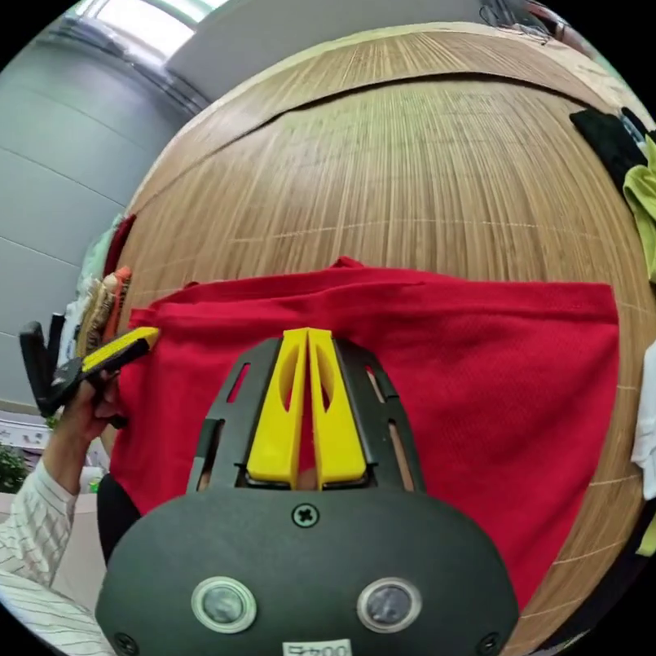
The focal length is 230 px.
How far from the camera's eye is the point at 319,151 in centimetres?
26.4

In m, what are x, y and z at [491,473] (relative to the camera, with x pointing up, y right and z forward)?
(-0.091, 0.108, 0.105)

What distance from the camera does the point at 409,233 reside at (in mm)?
184

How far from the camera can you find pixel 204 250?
1.030 feet

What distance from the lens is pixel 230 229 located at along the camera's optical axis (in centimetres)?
29.6

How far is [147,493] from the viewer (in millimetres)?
218

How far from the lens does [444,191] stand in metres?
0.177

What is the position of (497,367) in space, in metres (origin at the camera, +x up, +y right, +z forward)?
(-0.024, 0.109, 0.121)

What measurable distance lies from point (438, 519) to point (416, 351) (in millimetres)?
118

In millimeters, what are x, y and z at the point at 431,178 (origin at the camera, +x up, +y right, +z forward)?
(148, 104, 186)

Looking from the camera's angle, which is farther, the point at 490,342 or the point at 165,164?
the point at 165,164

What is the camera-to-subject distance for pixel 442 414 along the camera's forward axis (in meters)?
0.129

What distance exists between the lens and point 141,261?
0.467 meters

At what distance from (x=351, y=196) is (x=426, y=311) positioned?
15.4 cm

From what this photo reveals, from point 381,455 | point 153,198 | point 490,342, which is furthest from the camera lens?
point 153,198

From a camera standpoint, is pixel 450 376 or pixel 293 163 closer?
pixel 450 376

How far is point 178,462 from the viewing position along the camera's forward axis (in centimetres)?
20.4

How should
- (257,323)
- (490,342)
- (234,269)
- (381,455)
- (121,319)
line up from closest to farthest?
(381,455)
(490,342)
(257,323)
(234,269)
(121,319)

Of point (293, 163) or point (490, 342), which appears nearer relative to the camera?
point (490, 342)

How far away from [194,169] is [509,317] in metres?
0.749

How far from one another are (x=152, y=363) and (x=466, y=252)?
1.301 ft

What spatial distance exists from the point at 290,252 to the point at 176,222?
381 millimetres

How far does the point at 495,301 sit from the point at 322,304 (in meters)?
0.129
